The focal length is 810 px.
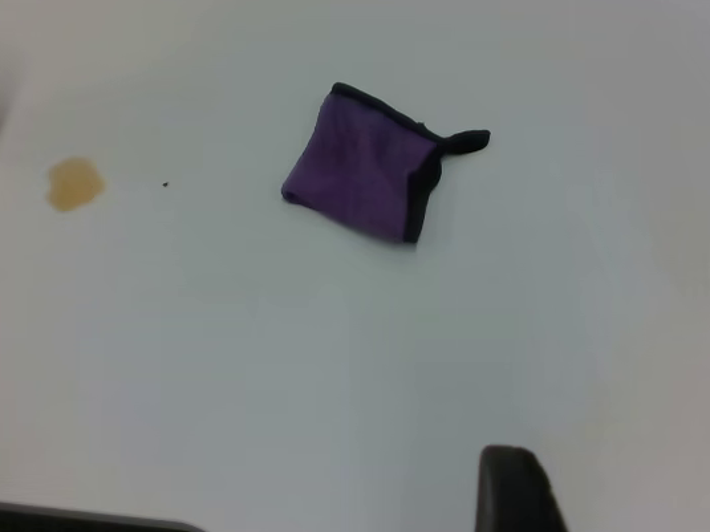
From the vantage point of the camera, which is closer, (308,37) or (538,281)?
(538,281)

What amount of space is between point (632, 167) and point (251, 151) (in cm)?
28.7

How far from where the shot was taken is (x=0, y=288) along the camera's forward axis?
541mm

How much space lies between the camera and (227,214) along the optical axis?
0.582 meters

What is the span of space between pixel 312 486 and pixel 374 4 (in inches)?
16.57

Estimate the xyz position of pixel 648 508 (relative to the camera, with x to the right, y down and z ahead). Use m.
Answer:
(0.173, 0.144, 0.486)

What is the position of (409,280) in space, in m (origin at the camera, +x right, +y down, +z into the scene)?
(0.038, 0.010, 0.560)

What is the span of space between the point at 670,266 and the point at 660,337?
0.059 meters

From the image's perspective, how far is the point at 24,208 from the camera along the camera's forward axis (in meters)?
0.575

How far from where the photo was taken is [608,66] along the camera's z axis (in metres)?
0.674

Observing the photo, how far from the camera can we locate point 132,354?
0.520m

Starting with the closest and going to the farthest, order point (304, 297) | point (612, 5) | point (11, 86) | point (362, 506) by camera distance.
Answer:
point (362, 506), point (304, 297), point (11, 86), point (612, 5)

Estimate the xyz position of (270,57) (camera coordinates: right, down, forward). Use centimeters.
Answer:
(-7.0, -17.1, 66.3)

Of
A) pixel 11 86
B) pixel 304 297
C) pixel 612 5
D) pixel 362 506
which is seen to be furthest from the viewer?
pixel 612 5

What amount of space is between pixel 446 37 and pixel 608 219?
210 millimetres

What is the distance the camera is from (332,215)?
0.581 m

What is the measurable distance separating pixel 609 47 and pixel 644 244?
0.195 metres

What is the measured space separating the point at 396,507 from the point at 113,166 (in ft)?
1.055

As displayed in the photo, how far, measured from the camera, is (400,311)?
54.7cm

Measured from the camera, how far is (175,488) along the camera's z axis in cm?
47.8

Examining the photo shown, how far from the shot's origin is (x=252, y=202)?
0.588 meters

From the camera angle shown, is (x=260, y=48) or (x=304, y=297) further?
(x=260, y=48)
